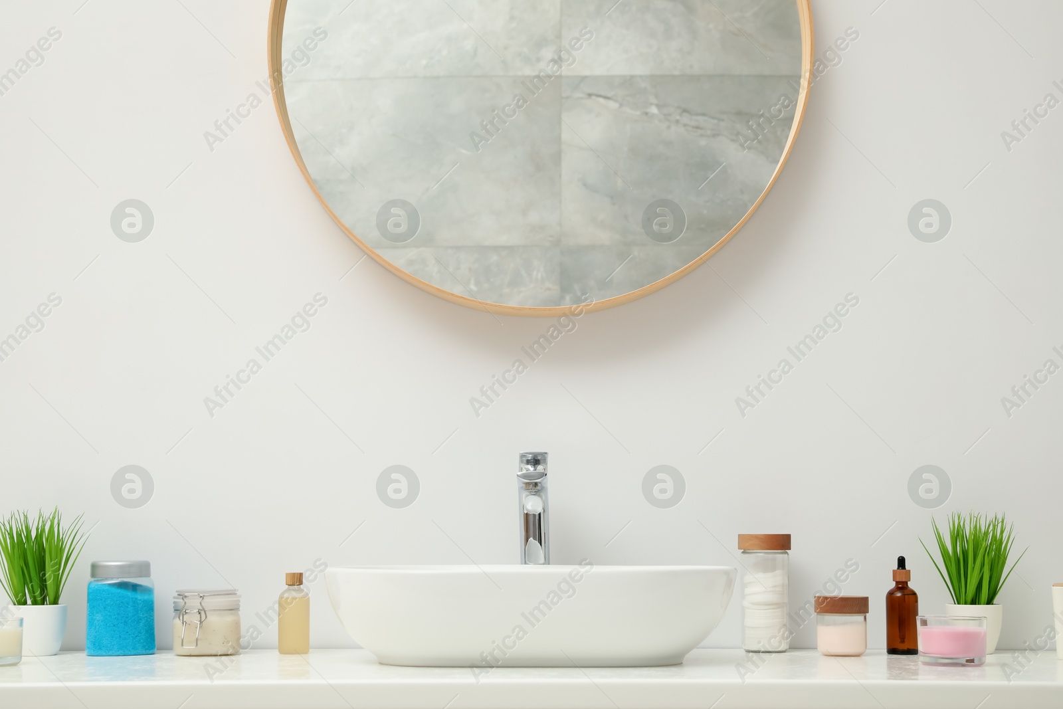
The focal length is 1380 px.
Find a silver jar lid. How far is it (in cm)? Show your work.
Pixel: (206, 600)
Opposite edges: (173, 600), (239, 599)
Size in pixels = √((239 - 173)² + (600 - 599)²) = 66 px
Physical size ≈ 7.9 cm
Depth = focal length · physical size / size in pixels = 1380 · 7.9 / 66 = 165.2 cm
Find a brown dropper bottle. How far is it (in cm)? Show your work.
Pixel: (901, 613)
Opposite edges: (901, 556), (901, 654)
Size in pixels = 654 - 556 = 98 px
Physical size ≈ 11.9 cm
Depth = focal length · physical size / size in pixels = 1380 · 11.9 / 98 = 167.6 cm
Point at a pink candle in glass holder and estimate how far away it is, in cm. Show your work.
Pixel: (951, 640)
Opposite edges: (919, 636), (984, 643)
Size in pixels = √((984 - 919)² + (643 - 636)²) = 65 px
Physical size ≈ 7.3 cm
Depth = focal length · physical size / size in pixels = 1380 · 7.3 / 65 = 155.0 cm
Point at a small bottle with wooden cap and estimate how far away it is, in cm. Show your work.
Pixel: (765, 592)
Opposite edges: (765, 535), (765, 652)
Size in pixels = 652 - 535 = 117 px
Physical size ≈ 14.1 cm
Depth = focal length · physical size / size in pixels = 1380 · 14.1 / 117 = 166.3 cm
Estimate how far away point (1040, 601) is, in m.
1.76
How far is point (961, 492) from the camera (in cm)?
177.5
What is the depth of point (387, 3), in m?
1.83
